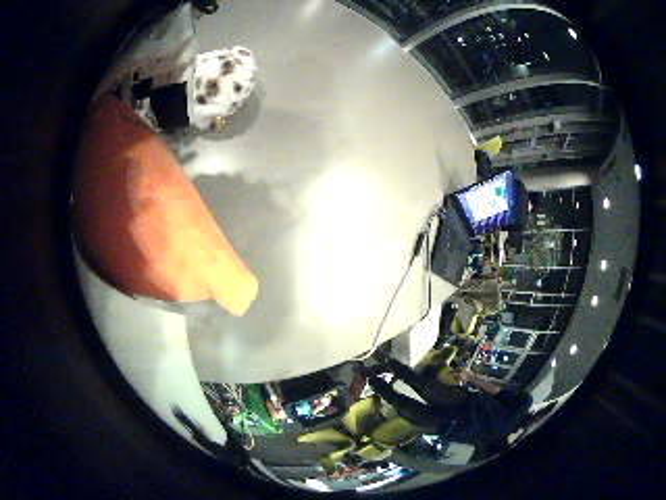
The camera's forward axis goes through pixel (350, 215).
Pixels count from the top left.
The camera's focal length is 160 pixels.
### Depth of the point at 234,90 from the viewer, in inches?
4.0 inches, roughly.

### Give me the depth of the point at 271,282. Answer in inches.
7.0 inches from the camera.

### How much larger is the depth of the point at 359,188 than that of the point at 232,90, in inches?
The point at 359,188 is farther by 6.7 inches.

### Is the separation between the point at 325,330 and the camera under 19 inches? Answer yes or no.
Yes.

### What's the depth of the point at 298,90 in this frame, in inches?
The depth is 8.0 inches.

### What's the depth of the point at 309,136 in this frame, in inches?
It's roughly 8.5 inches from the lens.

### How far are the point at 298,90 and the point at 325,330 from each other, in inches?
About 15.4 inches.

